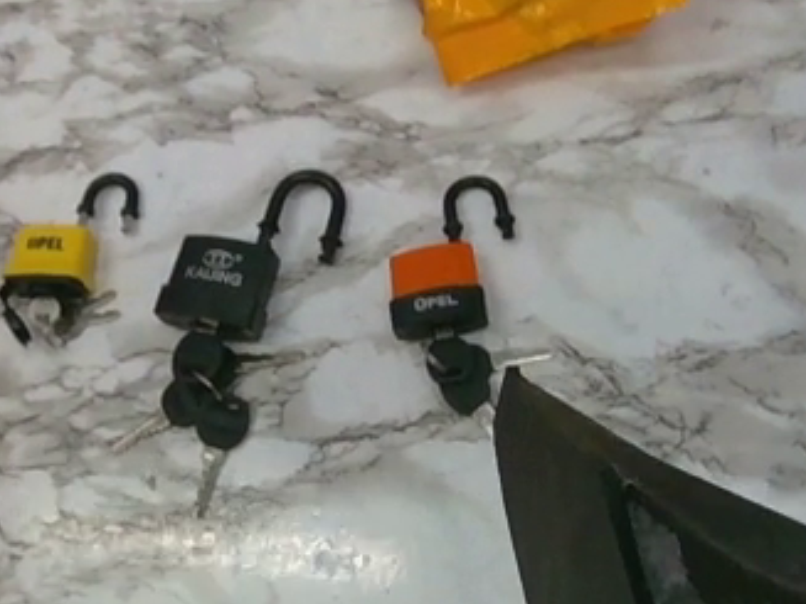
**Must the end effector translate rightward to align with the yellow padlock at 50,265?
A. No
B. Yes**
A

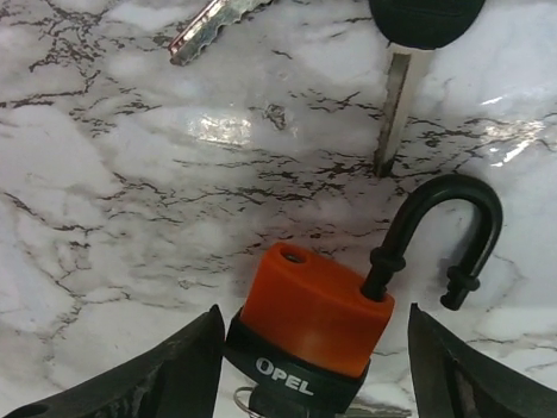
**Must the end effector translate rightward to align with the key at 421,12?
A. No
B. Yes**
B

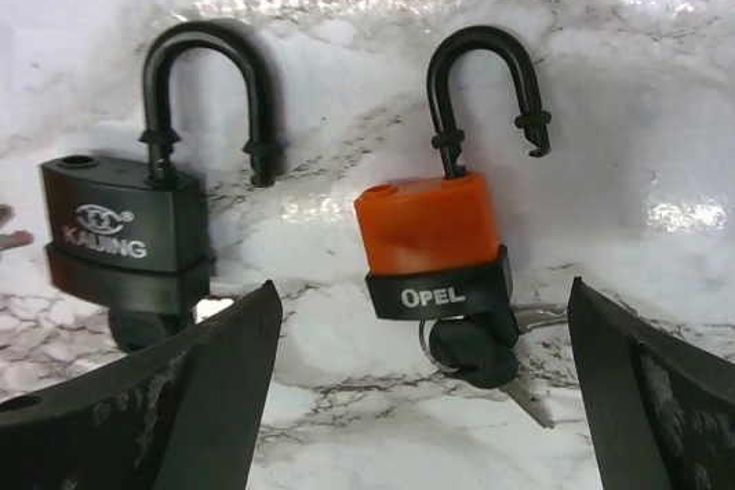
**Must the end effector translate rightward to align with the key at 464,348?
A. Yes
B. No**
A

